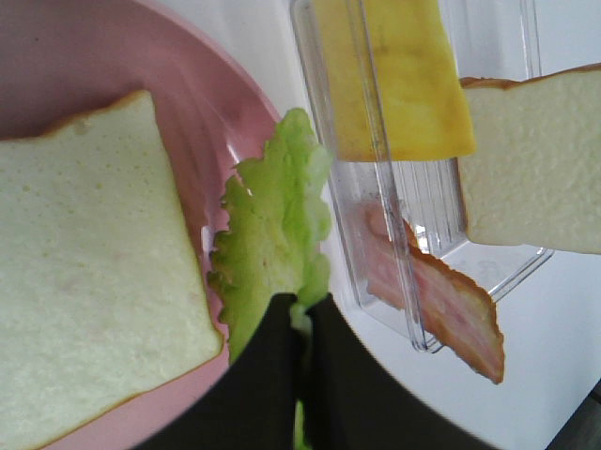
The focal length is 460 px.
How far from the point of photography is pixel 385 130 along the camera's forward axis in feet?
0.648

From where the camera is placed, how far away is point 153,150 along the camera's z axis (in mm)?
166

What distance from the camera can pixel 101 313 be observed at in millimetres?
159

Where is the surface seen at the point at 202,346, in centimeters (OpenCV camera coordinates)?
(-3.8, 5.6, 18.3)

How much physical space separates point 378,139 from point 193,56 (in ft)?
0.271

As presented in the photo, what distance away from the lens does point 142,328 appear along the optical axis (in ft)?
0.552

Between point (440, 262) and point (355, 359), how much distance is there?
12.6cm

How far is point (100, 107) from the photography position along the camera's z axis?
0.564ft

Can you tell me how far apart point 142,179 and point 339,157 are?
0.355 ft

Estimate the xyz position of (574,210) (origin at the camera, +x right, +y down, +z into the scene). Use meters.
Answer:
(0.151, 0.003, 0.257)

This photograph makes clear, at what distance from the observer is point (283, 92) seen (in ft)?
0.745

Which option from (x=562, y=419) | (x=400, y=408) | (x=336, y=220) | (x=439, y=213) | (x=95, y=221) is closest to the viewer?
(x=400, y=408)

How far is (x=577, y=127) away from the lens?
241mm

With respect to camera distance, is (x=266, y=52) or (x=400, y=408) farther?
(x=266, y=52)

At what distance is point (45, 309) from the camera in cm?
14.9

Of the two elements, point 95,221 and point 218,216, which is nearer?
point 95,221
